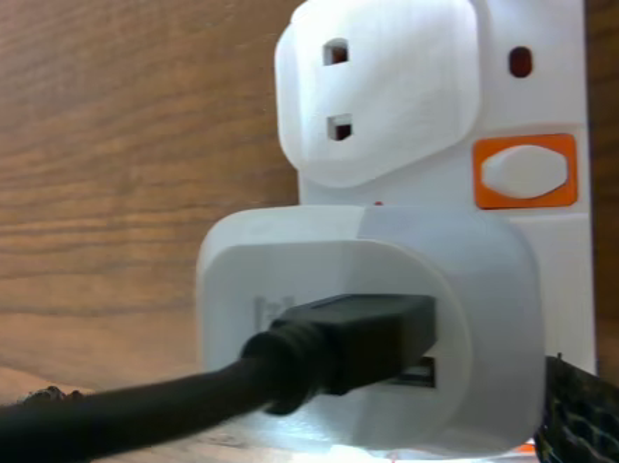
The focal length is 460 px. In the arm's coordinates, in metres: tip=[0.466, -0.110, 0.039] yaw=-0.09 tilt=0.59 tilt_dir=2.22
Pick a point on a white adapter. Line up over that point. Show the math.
White adapter: pixel (430, 86)
Going straight down, the gripper lands at: (280, 416)
Offset right in the picture ≈ 0.027 m
Offset up in the picture ≈ 0.070 m
Picture right, in the arm's axes = (cos(yaw), sin(yaw)) = (cos(-0.09), sin(-0.09)) = (0.996, -0.090)
Picture up, in the arm's axes = (-sin(yaw), cos(yaw)) = (0.090, 0.996)
Move = offset right * picture right + offset up * picture up = 0.027 * (0.996, -0.090) + 0.070 * (0.090, 0.996) = (0.033, 0.067) m
Goal = tip + move = (0.466, -0.110) + (0.033, 0.067) = (0.499, -0.043) m
Distance to move = sqrt(0.033^2 + 0.067^2) = 0.075 m
Lined up to begin with (within 0.02 m)? 0.075 >= 0.02, so no
